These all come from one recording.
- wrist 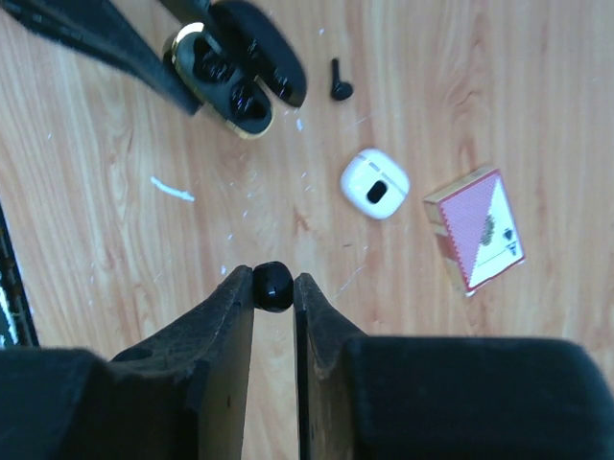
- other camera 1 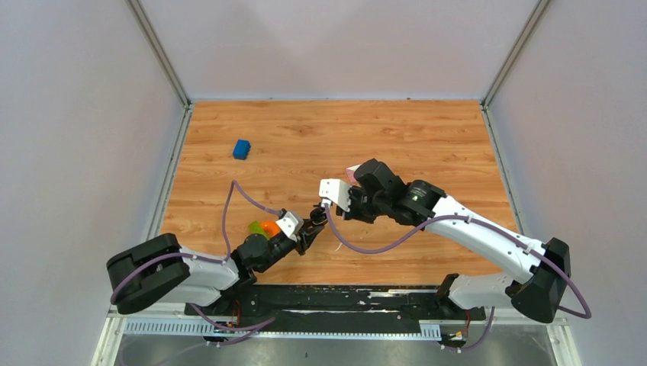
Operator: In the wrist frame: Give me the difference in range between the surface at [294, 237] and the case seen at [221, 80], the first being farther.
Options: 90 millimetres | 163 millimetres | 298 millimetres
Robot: 163 millimetres
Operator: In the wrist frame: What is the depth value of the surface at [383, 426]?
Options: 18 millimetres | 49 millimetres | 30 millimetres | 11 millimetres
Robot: 30 millimetres
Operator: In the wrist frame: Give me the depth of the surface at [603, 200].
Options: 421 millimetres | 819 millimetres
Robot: 421 millimetres
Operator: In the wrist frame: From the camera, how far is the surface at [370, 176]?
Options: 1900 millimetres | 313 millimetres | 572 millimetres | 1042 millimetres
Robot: 313 millimetres
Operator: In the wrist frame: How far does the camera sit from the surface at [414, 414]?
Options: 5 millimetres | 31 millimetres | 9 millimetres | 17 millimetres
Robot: 31 millimetres
